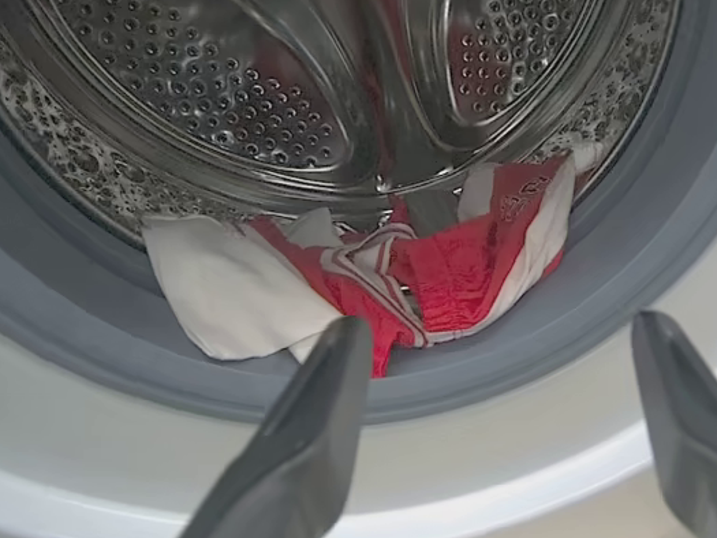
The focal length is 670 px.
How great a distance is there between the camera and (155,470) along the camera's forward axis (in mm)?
317

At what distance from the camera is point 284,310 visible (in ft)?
1.014

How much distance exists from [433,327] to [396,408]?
0.143ft

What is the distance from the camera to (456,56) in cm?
57.5

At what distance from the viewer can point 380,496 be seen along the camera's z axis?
13.33 inches

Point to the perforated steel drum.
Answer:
(186,36)

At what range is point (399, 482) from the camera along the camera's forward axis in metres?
0.333

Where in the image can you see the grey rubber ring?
(704, 148)

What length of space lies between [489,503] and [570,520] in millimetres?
53

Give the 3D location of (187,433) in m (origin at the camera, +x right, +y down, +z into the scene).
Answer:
(-0.073, 0.073, 0.314)

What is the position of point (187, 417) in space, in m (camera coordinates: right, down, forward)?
(-0.072, 0.065, 0.312)

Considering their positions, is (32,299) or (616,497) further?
(616,497)

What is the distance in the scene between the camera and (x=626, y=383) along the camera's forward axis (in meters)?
0.304

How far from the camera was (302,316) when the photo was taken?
308 millimetres

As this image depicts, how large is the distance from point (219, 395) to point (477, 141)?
38.8cm

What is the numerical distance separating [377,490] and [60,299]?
16.7 centimetres

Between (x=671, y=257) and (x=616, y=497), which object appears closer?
(x=671, y=257)

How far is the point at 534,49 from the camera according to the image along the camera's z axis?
1.891 ft
